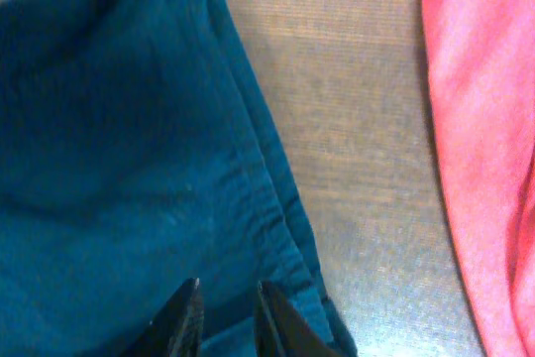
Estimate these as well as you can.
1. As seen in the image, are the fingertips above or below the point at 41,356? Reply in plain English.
In the image, the fingertips are above the point at 41,356.
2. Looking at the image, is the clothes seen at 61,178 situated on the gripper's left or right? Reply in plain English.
Confirmed: left.
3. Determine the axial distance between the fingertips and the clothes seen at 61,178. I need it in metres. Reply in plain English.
0.125 m from the fingertips.
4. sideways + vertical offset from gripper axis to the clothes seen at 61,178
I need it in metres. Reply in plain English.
It's 0.113 m to the left and 0.020 m down.
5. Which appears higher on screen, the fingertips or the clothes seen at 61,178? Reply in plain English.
In the frame, the clothes seen at 61,178 appears higher than the fingertips.
